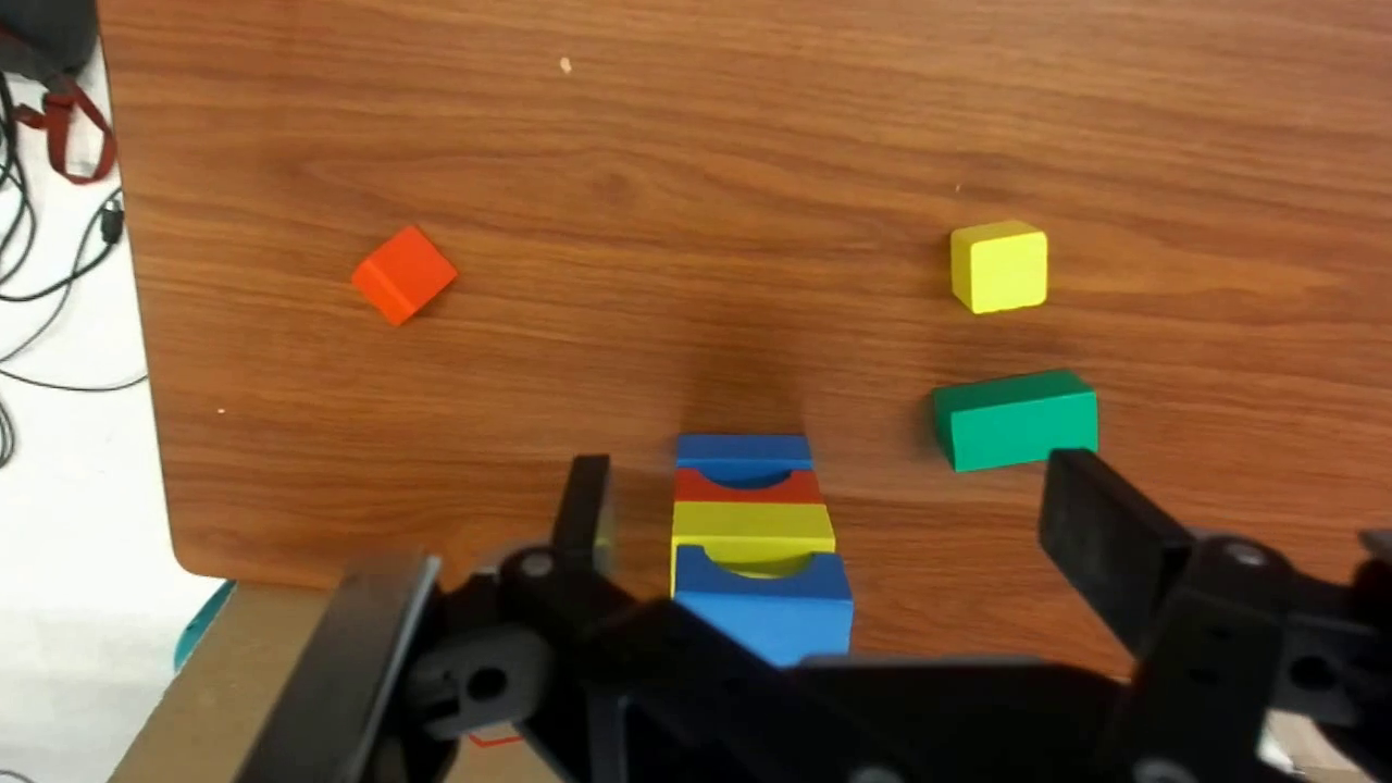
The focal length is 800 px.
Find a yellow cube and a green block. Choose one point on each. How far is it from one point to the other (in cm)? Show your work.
Yellow cube: pixel (997, 248), depth ≈ 30.7 cm
Green block: pixel (1017, 417), depth ≈ 33.5 cm
Offset in the image plane ≈ 6.8 cm
Depth offset = 33.5 − 30.7 = 2.8 cm
Total distance = √(offset in the image plane² + depth offset²) = √(6.8² + 2.8²) = 7.4 cm
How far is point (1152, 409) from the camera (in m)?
0.361
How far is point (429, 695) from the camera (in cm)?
10.8
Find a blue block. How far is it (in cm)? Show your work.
Position in the image: (742, 460)
Edges: (676, 460), (811, 462)
Apparent span = √((811 − 676)² + (462 − 460)²) = 135 px
Physical span ≈ 5.9 cm
Depth = focal length × physical span ÷ apparent span = 800 × 5.9 ÷ 135 = 35.0 cm
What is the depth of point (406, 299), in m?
0.335
